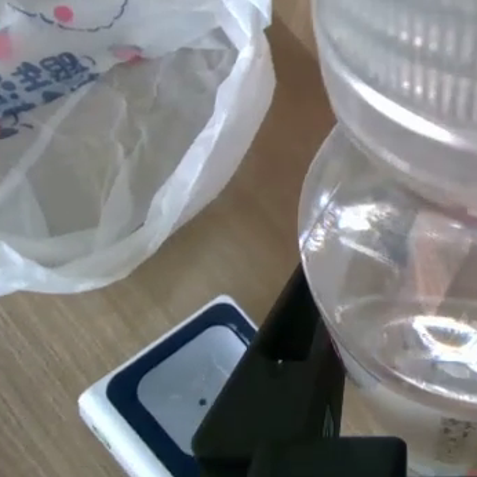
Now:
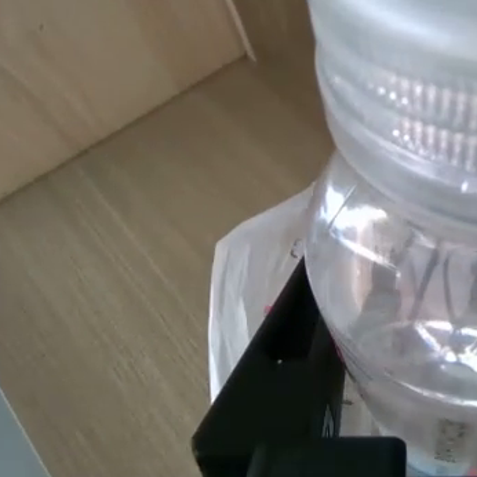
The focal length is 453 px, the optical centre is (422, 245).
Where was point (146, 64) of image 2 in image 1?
out of view
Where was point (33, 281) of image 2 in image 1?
out of view
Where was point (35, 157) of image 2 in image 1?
out of view
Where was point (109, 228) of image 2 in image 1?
out of view
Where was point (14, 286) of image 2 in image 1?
out of view
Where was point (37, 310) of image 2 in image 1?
out of view
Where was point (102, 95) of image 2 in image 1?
out of view
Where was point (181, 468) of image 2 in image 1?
out of view
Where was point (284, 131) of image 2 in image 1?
out of view
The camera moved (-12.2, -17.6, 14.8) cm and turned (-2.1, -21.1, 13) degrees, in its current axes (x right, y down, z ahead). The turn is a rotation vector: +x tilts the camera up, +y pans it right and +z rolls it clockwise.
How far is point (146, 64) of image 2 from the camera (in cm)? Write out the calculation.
Match in image 1: out of view, so can't triangulate
Depth by eye ≈ 42.7 cm
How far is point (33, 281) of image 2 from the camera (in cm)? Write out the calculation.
Match in image 1: out of view, so can't triangulate
Depth by eye ≈ 36.9 cm
